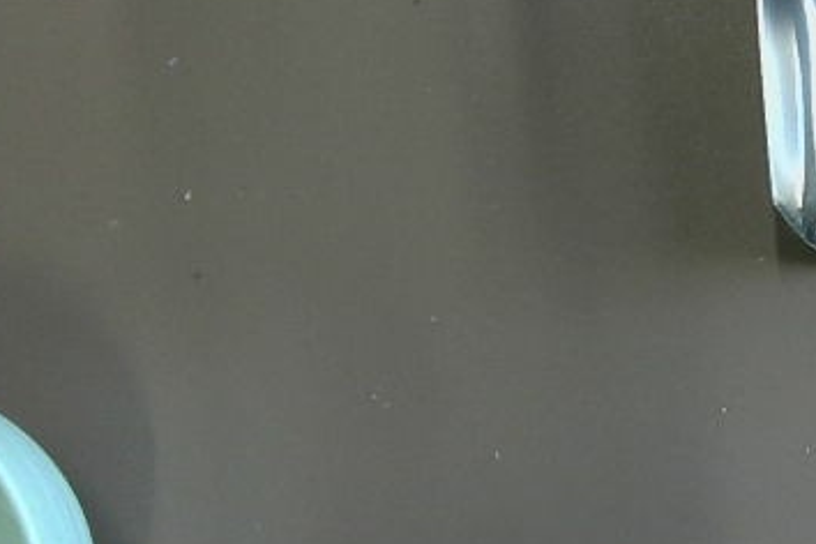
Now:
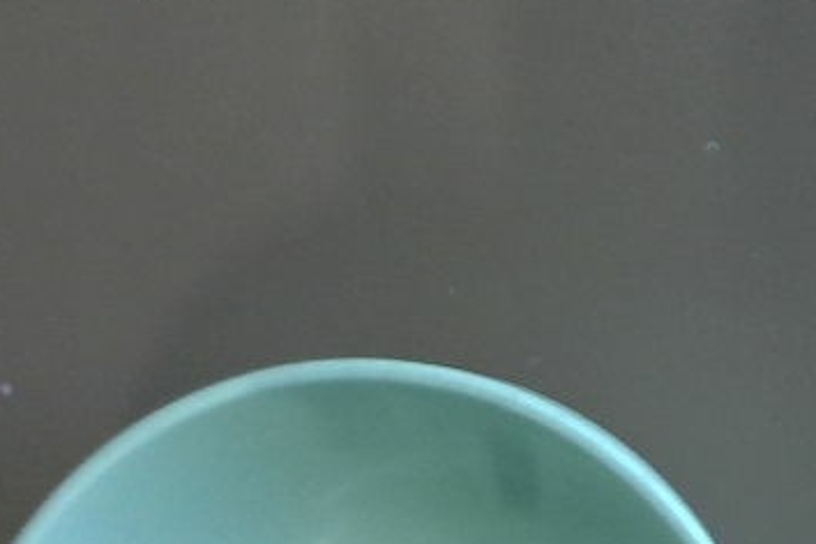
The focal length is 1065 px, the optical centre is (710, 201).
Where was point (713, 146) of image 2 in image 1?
[123, 218]
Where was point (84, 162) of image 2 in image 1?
out of view
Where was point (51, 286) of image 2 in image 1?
out of view
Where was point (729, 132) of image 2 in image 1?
[133, 208]
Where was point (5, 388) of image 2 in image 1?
out of view
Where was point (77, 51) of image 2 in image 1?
out of view
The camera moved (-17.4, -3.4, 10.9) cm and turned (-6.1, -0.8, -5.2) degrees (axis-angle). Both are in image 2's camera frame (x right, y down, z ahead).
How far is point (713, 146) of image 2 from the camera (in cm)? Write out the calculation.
Same point in image 1: (123, 218)
Lens distortion: small
With the camera's turn undone = (123, 218) rotated by (6.1, 0.8, 5.2) degrees = (144, 52)
Parallax in x = 144 − 713 = -569 px
Pixels from centre = 144 − 710 = -566 px
Depth = (focal length × move right − pixels from centre × move ahead) ÷ parallax = (1065 × (-17.4) − (-566) × 10.9) ÷ (-569) = (-18531 − (-6169.4)) ÷ (-569) = -12361.6 ÷ (-569) = 21.7 cm
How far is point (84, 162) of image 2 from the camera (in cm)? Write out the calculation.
Same point in image 1: out of view, so can't triangulate
Estimated depth ≈ 22.3 cm
